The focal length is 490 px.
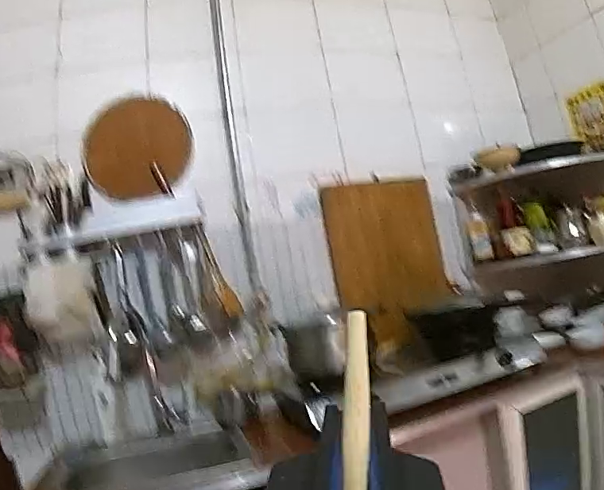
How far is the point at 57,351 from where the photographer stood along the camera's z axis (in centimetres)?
137.1

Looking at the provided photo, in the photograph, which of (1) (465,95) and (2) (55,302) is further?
(1) (465,95)

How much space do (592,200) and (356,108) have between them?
954 millimetres

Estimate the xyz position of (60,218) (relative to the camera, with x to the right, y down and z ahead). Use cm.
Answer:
(-73.1, -9.1, 135.6)

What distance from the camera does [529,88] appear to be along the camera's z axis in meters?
1.98

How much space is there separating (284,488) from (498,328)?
145.8 cm

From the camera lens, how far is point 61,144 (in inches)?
57.66

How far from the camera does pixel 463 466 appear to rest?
3.706 ft

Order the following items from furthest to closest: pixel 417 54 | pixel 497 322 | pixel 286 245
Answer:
pixel 417 54 → pixel 286 245 → pixel 497 322

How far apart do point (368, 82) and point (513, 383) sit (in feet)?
4.02

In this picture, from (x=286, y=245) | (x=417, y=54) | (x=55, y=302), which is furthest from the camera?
(x=417, y=54)

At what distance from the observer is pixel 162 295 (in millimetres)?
1444

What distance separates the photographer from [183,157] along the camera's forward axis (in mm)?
1558

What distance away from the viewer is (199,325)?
1.43 metres

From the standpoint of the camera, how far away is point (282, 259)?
161.2cm

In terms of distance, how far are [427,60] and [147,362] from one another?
5.207ft

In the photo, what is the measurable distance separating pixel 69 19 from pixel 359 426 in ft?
6.20

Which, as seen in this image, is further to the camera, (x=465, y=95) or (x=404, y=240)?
(x=465, y=95)

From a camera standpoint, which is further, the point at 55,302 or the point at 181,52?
the point at 181,52

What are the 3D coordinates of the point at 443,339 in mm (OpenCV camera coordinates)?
(407, 272, 1359)

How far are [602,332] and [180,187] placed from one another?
1.43 meters

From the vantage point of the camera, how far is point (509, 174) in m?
1.62

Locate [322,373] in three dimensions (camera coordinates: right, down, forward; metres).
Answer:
(0.049, 0.326, 1.217)
